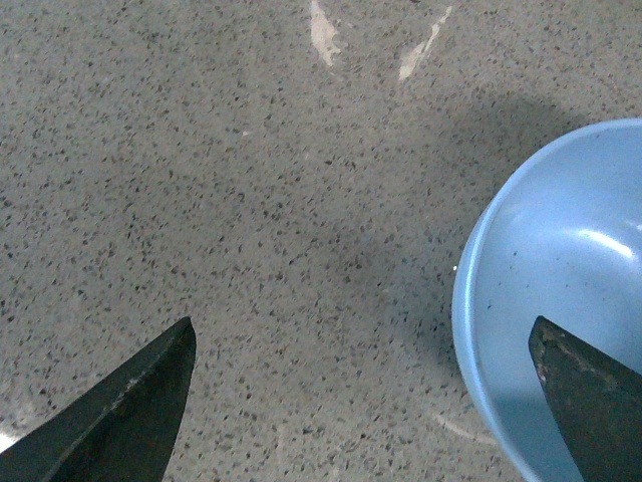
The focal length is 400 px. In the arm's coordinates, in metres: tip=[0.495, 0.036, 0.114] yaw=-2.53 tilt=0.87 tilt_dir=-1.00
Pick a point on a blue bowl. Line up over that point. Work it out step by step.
Blue bowl: at (554, 250)
Spot straight below the gripper: (331, 354)
Error right in the image: about 0.100 m
Error up in the image: about 0.046 m
Image right, in the arm's axes = (cos(yaw), sin(yaw)) = (cos(-2.53), sin(-2.53)) = (-0.819, -0.574)
Image up, in the arm's axes = (-sin(yaw), cos(yaw)) = (0.574, -0.819)
Move = error right * image right + error up * image up = 0.100 * (-0.819, -0.574) + 0.046 * (0.574, -0.819) = (-0.055, -0.095) m
New position = tip + move = (0.495, 0.036) + (-0.055, -0.095) = (0.440, -0.059) m
Length of the move = sqrt((-0.055)^2 + (-0.095)^2) = 0.110 m
Lined up before moving (within 0.02 m)? 0.110 >= 0.02, so no
